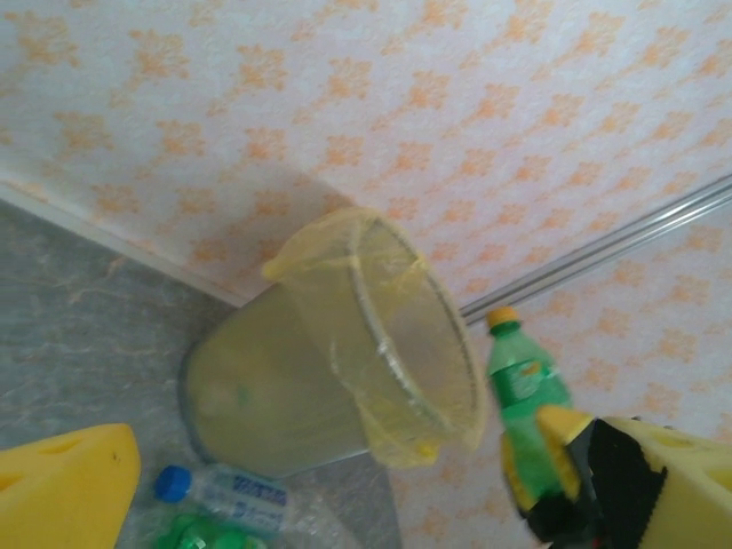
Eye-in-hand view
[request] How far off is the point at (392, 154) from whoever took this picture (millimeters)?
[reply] around 579 millimeters
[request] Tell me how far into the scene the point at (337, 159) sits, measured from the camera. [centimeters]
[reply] around 56.9 centimeters
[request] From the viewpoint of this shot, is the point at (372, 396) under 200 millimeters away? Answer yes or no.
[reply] no
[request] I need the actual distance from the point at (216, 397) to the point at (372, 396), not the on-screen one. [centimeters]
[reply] around 20.0 centimeters
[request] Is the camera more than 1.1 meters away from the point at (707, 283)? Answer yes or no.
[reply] no
